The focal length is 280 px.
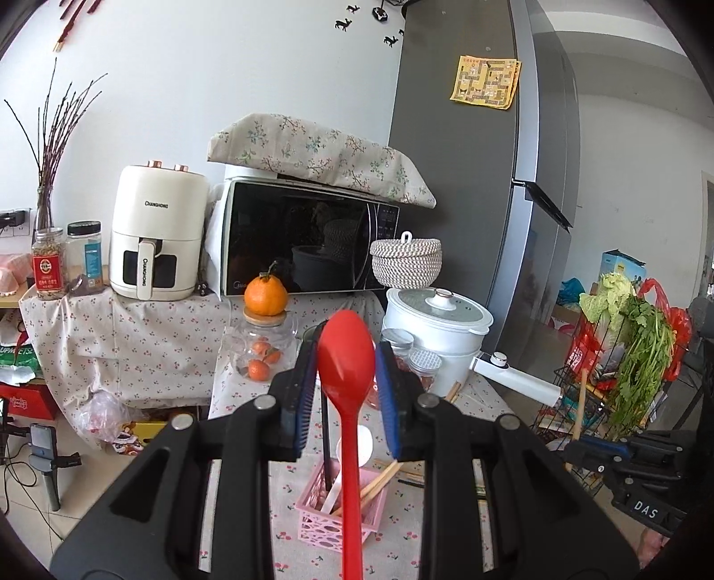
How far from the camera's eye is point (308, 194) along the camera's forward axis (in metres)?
0.575

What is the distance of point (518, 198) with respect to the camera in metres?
0.604

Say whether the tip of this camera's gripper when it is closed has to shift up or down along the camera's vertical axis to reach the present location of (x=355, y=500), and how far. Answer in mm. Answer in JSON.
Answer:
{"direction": "down", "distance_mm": 47}

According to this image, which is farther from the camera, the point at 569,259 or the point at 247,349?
the point at 569,259

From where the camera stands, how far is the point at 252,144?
442 mm

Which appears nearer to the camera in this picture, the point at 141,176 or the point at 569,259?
the point at 141,176

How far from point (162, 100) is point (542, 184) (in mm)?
1133

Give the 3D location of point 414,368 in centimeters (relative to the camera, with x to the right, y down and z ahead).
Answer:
(11.5, 14.5, 42.7)

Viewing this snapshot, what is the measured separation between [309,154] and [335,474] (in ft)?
1.834

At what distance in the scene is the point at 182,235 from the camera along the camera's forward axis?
0.513m

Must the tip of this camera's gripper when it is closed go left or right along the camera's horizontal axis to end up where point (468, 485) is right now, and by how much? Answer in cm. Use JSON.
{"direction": "right", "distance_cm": 2.8}

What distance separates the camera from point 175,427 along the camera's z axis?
0.060 m

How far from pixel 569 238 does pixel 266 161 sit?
1374 millimetres

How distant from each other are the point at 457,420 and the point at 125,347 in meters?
0.643

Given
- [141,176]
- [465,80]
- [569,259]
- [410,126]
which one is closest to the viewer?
[141,176]

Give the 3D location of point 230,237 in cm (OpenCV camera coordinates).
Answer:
(-23.0, -8.7, 51.2)

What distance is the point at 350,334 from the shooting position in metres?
0.130

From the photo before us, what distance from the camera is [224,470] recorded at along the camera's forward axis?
48 mm

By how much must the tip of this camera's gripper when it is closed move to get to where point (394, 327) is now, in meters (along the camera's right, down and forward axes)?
(0.095, 0.055, 0.390)

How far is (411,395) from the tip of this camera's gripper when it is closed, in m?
0.052

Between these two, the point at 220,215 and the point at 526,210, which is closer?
the point at 220,215

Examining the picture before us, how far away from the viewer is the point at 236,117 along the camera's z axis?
69.7 centimetres

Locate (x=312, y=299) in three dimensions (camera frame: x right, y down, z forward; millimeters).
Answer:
(-86, 49, 714)

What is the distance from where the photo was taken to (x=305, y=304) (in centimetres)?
70.8

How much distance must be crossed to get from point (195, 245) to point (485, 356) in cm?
67.5

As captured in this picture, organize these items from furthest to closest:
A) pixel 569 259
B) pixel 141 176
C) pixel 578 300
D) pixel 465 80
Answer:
1. pixel 569 259
2. pixel 578 300
3. pixel 465 80
4. pixel 141 176

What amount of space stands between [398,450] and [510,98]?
0.889 meters
